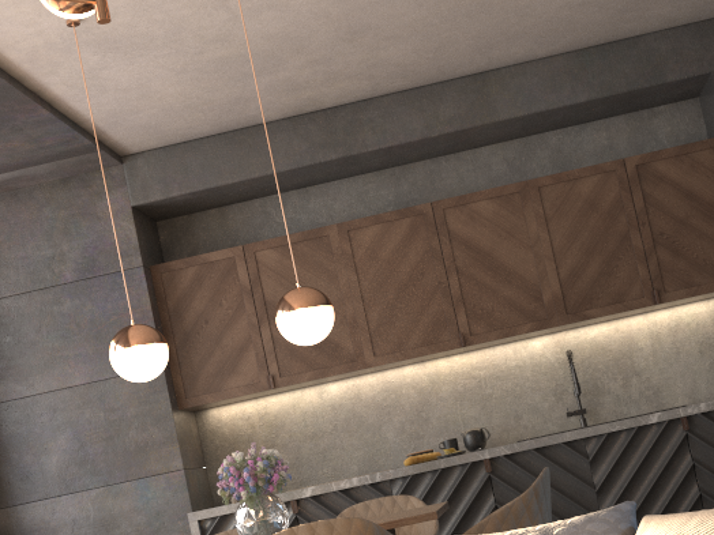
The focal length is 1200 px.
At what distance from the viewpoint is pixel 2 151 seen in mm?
6512

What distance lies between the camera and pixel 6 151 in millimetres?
6525

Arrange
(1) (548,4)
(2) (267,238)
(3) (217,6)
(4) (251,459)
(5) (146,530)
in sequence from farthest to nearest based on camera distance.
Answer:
1. (2) (267,238)
2. (5) (146,530)
3. (1) (548,4)
4. (3) (217,6)
5. (4) (251,459)

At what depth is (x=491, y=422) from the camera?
7.14m

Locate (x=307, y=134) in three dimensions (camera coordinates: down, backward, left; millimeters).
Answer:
(-757, -7036, 280)

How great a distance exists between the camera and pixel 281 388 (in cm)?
706

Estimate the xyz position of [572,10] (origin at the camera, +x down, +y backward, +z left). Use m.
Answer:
(-1.31, -6.27, -1.11)

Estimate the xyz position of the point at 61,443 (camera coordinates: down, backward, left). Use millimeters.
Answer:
(1014, -6959, 1694)

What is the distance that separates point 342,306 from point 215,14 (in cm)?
213

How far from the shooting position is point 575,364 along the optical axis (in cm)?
712

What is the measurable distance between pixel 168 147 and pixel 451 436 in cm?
237

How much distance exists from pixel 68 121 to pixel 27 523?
7.61 ft

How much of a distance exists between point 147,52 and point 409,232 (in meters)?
1.98

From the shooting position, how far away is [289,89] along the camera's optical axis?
6.60m

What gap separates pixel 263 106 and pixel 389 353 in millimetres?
1545

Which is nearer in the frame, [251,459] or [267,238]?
[251,459]

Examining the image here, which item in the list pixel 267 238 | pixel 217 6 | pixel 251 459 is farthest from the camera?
pixel 267 238

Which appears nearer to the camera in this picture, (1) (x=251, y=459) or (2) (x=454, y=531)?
(1) (x=251, y=459)

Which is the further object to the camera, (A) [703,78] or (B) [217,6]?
(A) [703,78]

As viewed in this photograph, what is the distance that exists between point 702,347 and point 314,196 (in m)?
2.52

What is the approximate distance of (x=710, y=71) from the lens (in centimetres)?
679

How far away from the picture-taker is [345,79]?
662cm

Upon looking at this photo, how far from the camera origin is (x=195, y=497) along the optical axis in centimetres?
694
